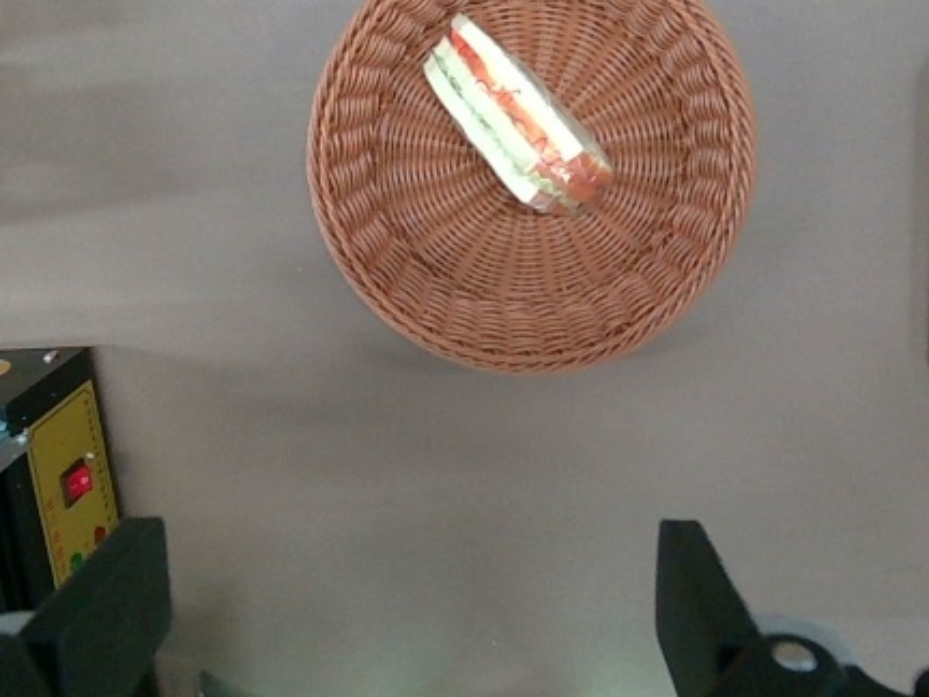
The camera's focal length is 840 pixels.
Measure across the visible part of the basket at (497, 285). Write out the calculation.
Physical span ≈ 29.0 cm
Opposite edges: (308, 148), (753, 148)
Span in pixels = 753 - 308 = 445 px
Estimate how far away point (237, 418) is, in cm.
65.8
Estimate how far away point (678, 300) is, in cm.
56.6
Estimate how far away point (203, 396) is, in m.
0.654
